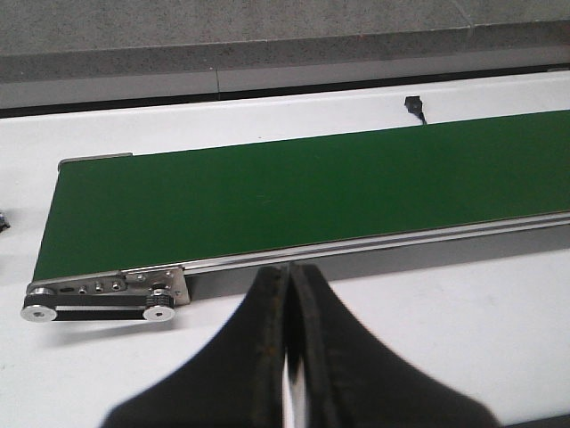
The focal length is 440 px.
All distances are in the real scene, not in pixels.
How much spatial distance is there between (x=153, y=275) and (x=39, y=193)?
0.245m

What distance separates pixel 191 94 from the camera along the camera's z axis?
658 millimetres

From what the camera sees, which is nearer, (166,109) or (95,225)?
(95,225)

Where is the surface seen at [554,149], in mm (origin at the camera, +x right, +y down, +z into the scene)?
(295, -49, 484)

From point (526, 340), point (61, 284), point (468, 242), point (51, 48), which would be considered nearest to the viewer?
point (61, 284)

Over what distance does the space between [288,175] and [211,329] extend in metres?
0.172

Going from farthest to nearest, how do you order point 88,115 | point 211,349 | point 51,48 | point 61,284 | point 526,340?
point 88,115
point 51,48
point 526,340
point 61,284
point 211,349

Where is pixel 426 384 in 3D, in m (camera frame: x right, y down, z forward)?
(0.021, 0.028, 0.066)

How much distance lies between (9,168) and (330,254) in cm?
43.1

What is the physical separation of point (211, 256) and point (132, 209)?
10.0 cm

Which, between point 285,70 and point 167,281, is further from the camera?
point 285,70

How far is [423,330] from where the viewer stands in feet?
1.386

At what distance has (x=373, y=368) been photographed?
0.070 meters

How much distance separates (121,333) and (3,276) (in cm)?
15.1

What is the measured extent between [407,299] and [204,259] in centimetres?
20.8

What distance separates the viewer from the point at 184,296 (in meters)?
0.425

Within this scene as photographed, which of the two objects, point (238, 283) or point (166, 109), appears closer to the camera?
point (238, 283)

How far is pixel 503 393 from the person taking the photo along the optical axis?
38.5cm

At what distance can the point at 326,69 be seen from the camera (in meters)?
0.650

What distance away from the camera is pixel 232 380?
6.6 centimetres

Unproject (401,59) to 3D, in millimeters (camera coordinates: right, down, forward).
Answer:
(172, -201, 655)

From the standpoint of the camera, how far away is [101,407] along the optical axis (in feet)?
1.230

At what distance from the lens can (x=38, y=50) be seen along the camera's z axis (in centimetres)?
56.9
